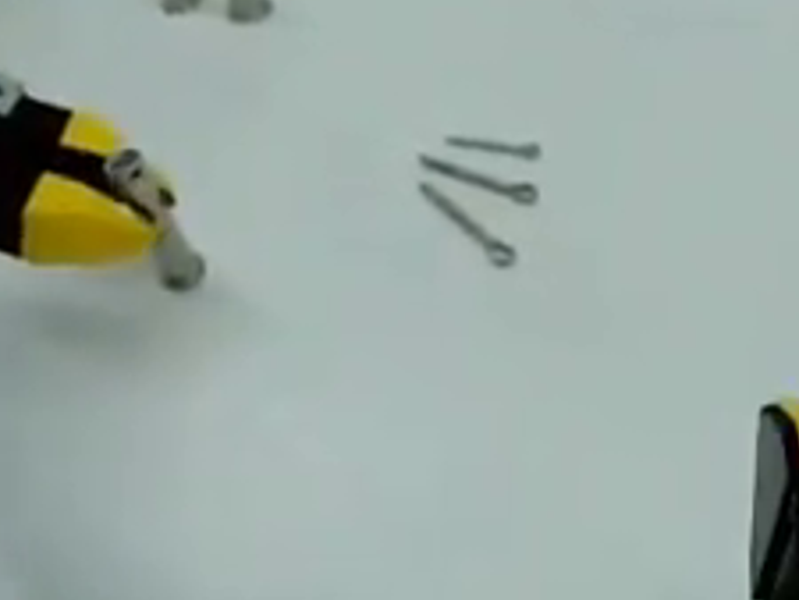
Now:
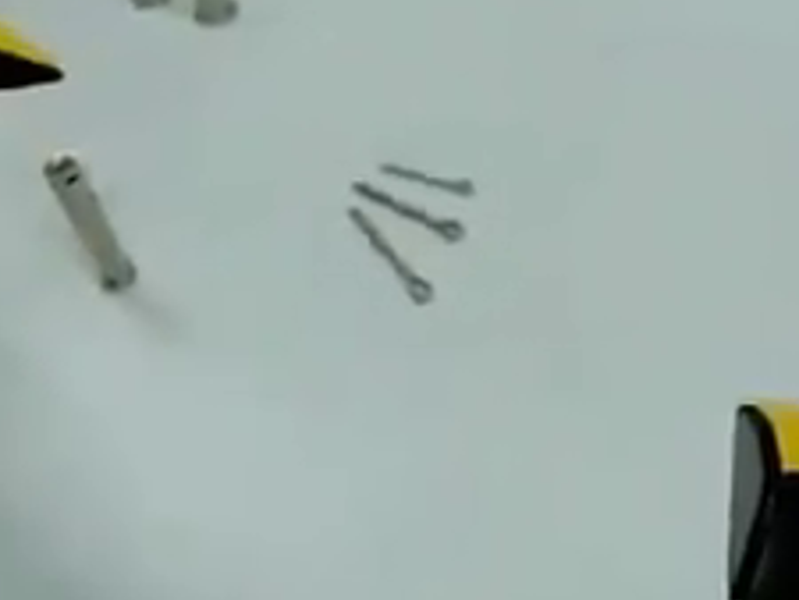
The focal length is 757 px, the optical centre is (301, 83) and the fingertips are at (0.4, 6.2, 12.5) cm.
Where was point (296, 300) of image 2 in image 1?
[376, 278]
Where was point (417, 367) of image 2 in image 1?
[499, 337]
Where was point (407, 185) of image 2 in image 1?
[473, 155]
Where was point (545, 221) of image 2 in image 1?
[614, 178]
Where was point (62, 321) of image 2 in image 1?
[134, 324]
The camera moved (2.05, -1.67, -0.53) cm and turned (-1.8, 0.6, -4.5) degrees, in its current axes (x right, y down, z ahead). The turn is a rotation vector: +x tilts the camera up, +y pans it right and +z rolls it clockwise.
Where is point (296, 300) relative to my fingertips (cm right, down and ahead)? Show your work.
Same point in image 1: (376, 278)
Lens distortion: small
With the camera's turn undone = (376, 278) rotated by (1.8, -0.6, 4.5) degrees = (353, 258)
Parallax in x = 353 - 296 = 57 px
Pixels from centre = 353 - 301 = 52 px
Depth = (focal length * move right - pixels from centre * move ahead) / parallax = (757 * 2.05 - 52 * (-0.53)) / 57 = (1551.85 - (-27.56)) / 57 = 1579.41 / 57 = 27.7 cm
Right of the camera: about -0.2 cm
Down from the camera: about 8.2 cm
Offset = (right, down, depth) - fingertips = (-0.2, 8.2, 27.7) - (0.4, 6.2, 12.5) = (-0.6, 2.0, 15.2) cm
Is that point where the fingertips would close? no
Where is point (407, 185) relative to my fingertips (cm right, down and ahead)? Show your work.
Same point in image 1: (473, 155)
Lens distortion: small
With the camera's turn undone = (473, 155) rotated by (1.8, -0.6, 4.5) degrees = (459, 144)
Parallax in x = 459 - 407 = 52 px
Pixels from centre = 459 - 301 = 158 px
Depth = (focal length * move right - pixels from centre * move ahead) / parallax = (757 * 2.05 - 158 * (-0.53)) / 52 = (1551.85 - (-83.74)) / 52 = 1635.59 / 52 = 31.5 cm
Right of the camera = (x - centre x) * depth / focal length = (407 - 301) * 31.5 / 757 = 4.4 cm
Down from the camera = (y - centre y) * depth / focal length = (185 - 83) * 31.5 / 757 = 4.2 cm
Offset = (right, down, depth) - fingertips = (4.4, 4.2, 31.5) - (0.4, 6.2, 12.5) = (4.0, -2.0, 19.0) cm
Is that point where the fingertips would close? no
